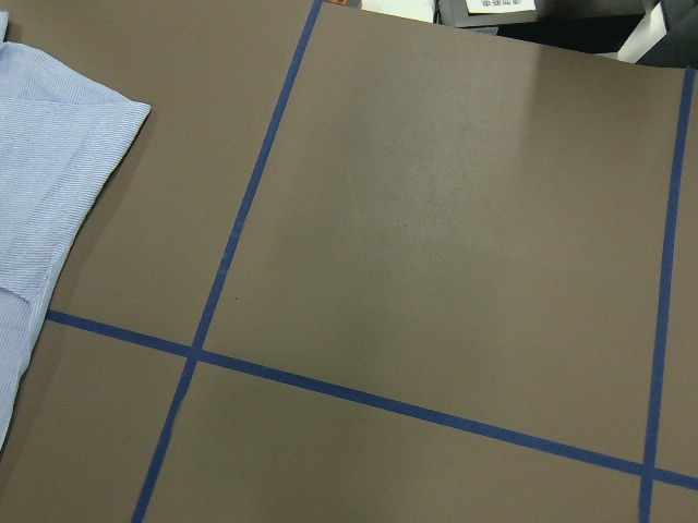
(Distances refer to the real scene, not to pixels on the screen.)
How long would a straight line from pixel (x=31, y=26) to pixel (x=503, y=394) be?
62.6 centimetres.
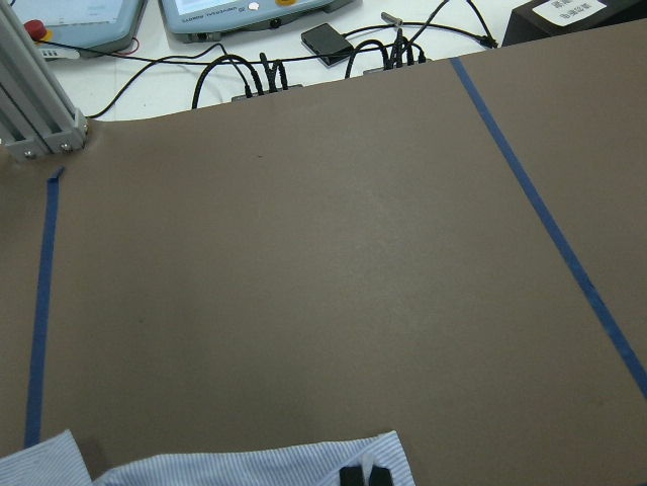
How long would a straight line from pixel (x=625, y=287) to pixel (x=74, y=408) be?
39.7 centimetres.
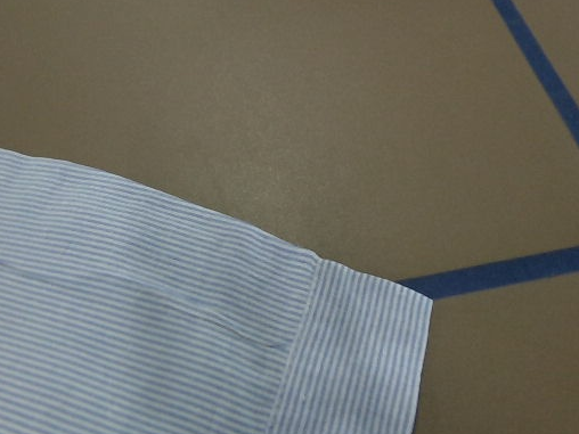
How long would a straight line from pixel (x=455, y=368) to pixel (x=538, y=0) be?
20.5 centimetres.
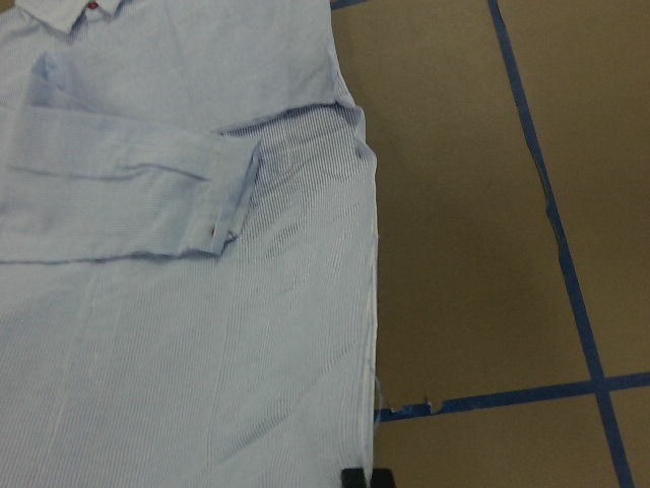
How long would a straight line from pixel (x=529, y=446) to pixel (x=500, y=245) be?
15.8 centimetres.
